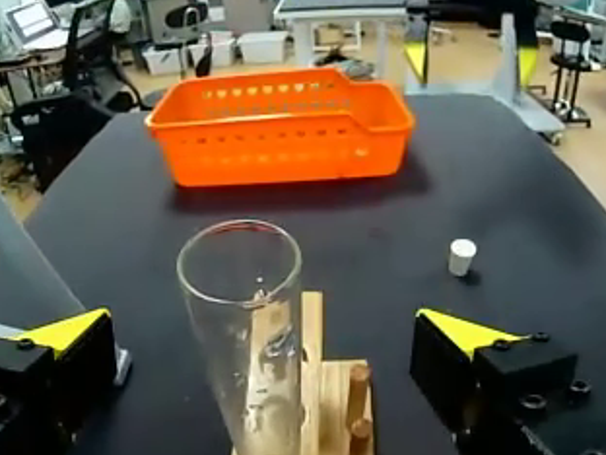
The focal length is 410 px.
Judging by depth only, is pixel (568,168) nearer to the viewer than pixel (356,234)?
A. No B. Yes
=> A
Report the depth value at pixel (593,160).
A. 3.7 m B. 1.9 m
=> B
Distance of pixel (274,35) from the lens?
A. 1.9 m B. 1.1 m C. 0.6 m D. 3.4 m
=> D
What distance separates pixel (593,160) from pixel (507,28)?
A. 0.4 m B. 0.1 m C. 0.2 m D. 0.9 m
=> D
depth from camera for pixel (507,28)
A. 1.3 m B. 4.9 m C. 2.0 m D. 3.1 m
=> C
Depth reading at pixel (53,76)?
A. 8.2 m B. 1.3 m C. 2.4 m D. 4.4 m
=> C
